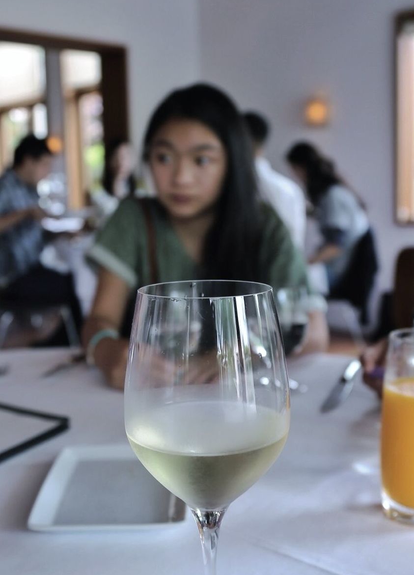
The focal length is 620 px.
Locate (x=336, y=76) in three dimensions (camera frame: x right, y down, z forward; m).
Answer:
(0.94, -1.54, 4.51)

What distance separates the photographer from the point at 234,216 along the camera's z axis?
154cm

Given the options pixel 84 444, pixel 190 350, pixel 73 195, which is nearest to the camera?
pixel 190 350

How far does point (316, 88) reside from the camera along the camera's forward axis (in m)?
4.63

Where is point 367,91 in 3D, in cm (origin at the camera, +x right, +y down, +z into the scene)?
(112, -137, 435)

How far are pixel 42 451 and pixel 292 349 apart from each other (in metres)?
0.41

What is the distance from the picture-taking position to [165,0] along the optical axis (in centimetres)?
533

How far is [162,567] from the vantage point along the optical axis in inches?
19.1

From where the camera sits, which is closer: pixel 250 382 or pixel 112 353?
pixel 250 382

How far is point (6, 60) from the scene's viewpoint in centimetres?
1011

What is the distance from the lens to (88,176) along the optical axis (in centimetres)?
913

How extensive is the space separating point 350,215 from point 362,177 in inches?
38.5

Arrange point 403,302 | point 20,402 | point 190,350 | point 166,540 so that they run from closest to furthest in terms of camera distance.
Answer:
1. point 190,350
2. point 166,540
3. point 20,402
4. point 403,302

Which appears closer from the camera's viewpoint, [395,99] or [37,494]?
[37,494]

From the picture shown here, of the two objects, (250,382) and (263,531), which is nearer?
(250,382)

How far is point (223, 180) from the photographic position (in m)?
1.53

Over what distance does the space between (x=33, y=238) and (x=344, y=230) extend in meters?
1.80

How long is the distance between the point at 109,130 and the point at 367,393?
4684 millimetres

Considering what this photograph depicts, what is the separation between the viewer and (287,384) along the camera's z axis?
409 millimetres

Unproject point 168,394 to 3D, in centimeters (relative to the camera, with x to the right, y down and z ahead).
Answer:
(-2, 7, 39)

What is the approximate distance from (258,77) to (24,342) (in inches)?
110

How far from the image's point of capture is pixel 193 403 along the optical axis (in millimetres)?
391

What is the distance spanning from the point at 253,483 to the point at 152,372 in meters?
0.10
